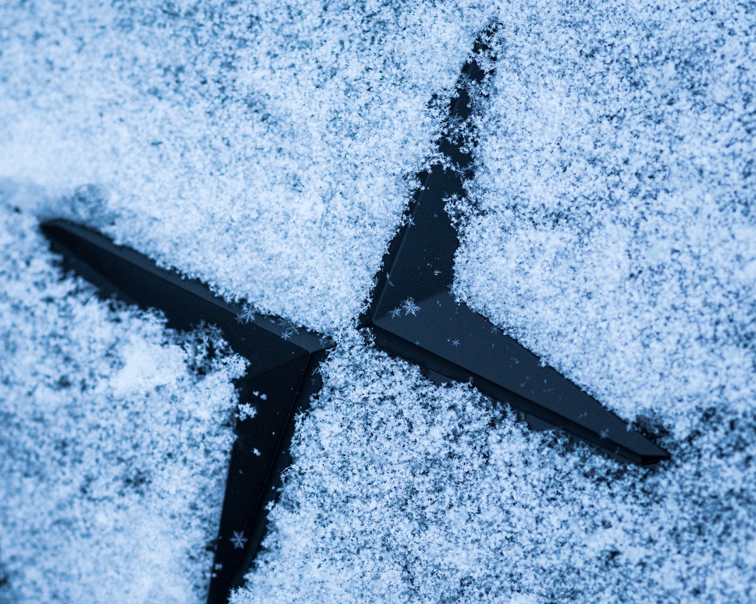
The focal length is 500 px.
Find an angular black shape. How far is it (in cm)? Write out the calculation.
Location: (466, 332)
Endpoints: (412, 202), (633, 462)
Span in the image = sqrt((633 - 412)**2 + (462 - 202)**2) = 341 px
Actual span ~ 3.7 cm
Depth = focal length * actual span / span in the image = 500 * 3.7 / 341 = 5.4 cm
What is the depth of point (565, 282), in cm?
5.4
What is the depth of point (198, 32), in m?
0.06
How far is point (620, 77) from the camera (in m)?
0.06
